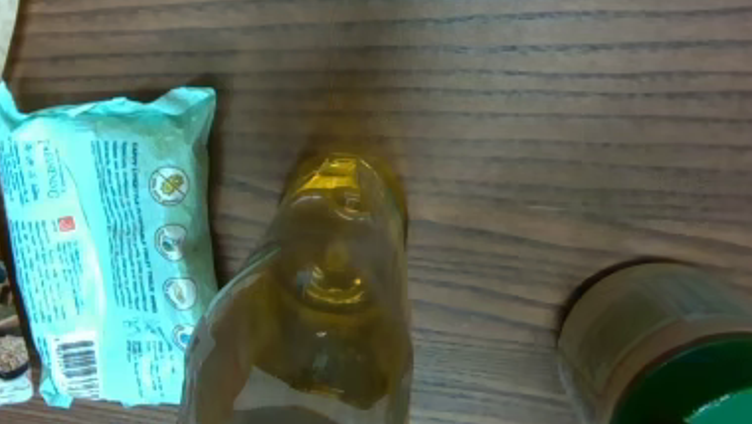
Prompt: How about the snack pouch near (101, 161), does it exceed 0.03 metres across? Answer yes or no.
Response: yes

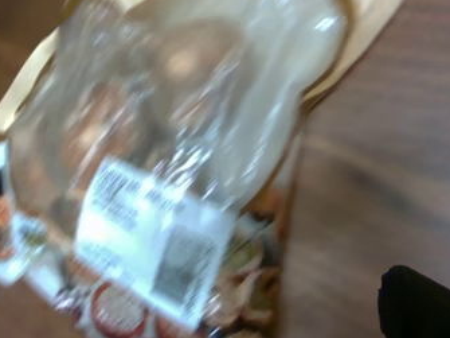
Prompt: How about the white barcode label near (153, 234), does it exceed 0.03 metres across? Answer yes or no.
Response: yes

